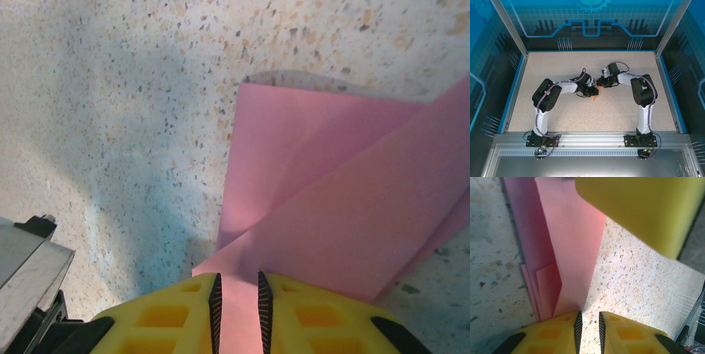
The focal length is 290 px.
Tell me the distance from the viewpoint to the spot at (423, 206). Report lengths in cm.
6.6

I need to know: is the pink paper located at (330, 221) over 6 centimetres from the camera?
Yes.

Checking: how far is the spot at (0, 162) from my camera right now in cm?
43.3

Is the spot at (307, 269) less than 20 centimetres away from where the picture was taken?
Yes.

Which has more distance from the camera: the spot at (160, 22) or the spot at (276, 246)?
spot at (160, 22)

